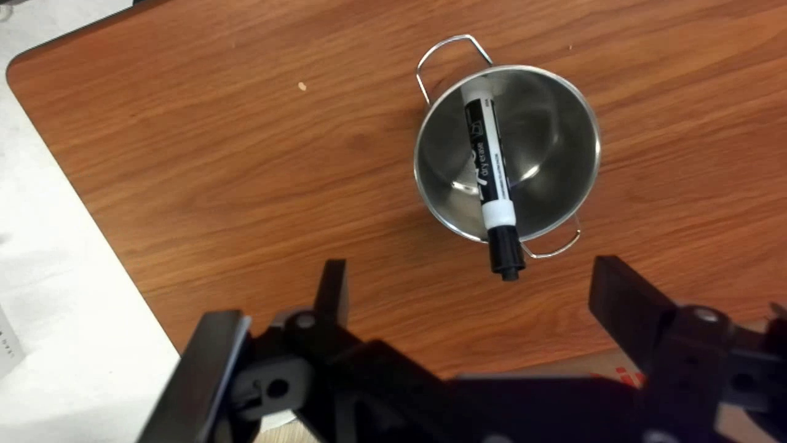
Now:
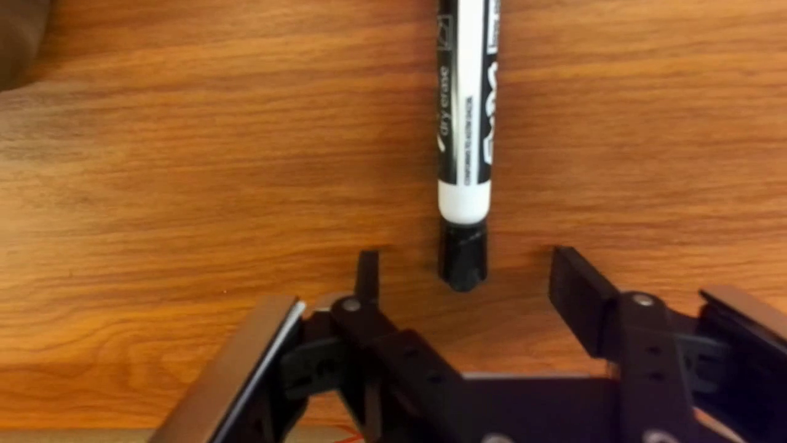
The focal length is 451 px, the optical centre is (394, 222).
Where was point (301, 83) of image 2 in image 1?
[667, 153]
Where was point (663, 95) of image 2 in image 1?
out of view
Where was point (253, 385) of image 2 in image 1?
on the gripper
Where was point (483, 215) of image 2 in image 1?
moved
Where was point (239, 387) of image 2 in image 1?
on the gripper
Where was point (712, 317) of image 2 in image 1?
on the gripper
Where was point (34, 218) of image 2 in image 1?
hidden
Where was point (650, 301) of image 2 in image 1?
on the gripper
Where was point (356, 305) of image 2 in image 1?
on the gripper
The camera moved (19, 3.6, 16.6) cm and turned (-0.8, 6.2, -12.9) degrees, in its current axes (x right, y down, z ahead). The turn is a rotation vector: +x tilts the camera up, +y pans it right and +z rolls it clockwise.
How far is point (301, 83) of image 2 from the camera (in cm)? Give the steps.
Match in image 1: (667, 153)
Lens distortion: small
With the camera's turn undone = (667, 153) rotated by (0.8, -6.2, 12.9) degrees = (613, 205)
Parallax in x = 613 − 301 = 312 px
Pixels from centre = 613 − 394 = 219 px
Depth = (focal length × move right − pixels from centre × move ahead) ÷ parallax = (451 × 19 − 219 × 16.6) ÷ 312 = (8569 − 3635.4) ÷ 312 = 4933.6 ÷ 312 = 15.8 cm
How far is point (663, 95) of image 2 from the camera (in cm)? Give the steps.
Match in image 1: out of view, so can't triangulate
Depth ≈ 15.6 cm
